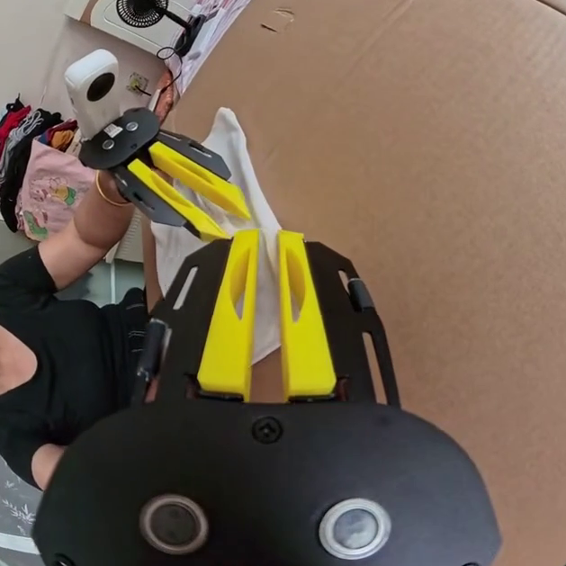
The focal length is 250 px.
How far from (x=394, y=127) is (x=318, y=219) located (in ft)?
0.503

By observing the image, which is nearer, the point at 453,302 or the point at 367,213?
the point at 453,302

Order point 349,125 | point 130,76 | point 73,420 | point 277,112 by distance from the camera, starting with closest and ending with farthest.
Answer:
point 349,125, point 277,112, point 73,420, point 130,76

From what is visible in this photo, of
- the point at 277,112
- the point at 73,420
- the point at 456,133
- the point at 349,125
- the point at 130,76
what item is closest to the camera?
the point at 456,133

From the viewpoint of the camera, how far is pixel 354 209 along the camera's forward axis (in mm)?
288

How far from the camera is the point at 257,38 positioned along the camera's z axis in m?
0.472

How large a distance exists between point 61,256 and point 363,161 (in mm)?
885

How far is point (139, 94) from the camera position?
1.551 m

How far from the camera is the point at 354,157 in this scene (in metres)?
0.288

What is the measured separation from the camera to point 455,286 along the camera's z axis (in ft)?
0.684

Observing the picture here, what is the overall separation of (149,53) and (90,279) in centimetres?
223.7

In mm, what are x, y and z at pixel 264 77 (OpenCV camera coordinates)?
(-37, -454, 437)

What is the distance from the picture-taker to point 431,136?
21.8 cm

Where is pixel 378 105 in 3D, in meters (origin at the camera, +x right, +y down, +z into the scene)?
(0.130, -0.224, 0.260)

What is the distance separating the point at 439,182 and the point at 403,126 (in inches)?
3.39

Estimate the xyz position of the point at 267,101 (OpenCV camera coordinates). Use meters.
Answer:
(-0.027, -0.365, 0.420)

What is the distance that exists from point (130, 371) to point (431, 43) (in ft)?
3.798

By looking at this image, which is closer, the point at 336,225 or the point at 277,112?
the point at 336,225

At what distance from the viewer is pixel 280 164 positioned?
0.382m

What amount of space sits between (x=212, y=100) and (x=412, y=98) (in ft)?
2.033

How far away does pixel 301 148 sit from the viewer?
35.2 cm

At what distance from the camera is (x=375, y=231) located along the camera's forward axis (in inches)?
10.58
